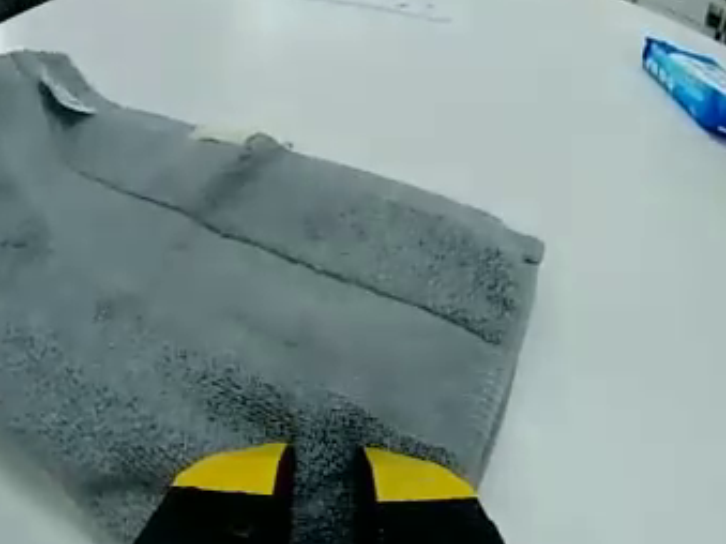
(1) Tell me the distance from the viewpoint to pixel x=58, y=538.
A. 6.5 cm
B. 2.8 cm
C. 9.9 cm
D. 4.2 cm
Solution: C. 9.9 cm
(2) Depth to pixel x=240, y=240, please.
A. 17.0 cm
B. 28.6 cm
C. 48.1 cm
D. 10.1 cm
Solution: A. 17.0 cm
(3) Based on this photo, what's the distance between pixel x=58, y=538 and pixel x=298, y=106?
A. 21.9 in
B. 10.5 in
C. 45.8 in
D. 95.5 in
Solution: B. 10.5 in
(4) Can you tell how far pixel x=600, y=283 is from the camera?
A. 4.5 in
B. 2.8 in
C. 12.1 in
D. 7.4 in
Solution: D. 7.4 in
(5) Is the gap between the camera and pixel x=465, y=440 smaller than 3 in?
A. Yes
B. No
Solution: B. No
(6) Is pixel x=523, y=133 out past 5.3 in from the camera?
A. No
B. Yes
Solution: B. Yes
